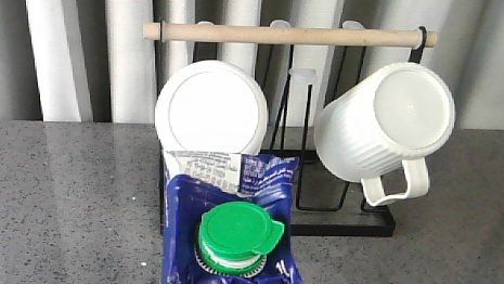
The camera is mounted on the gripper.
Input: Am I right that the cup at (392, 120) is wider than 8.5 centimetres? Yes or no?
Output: yes
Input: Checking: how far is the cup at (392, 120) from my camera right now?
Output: Roughly 40.4 centimetres from the viewpoint.
